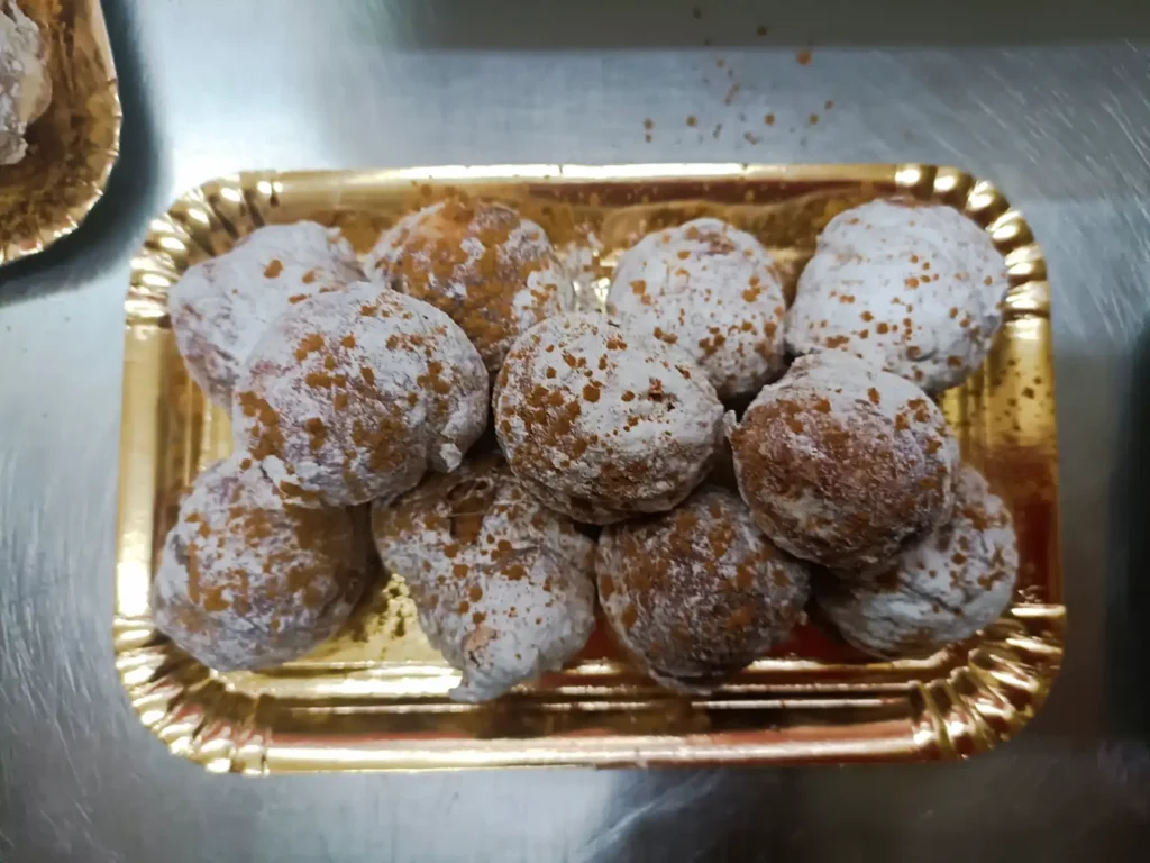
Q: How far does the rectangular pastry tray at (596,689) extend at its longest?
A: about 24.1 cm
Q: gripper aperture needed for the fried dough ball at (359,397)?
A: about 5.3 cm
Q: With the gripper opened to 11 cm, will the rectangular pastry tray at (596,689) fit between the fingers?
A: no
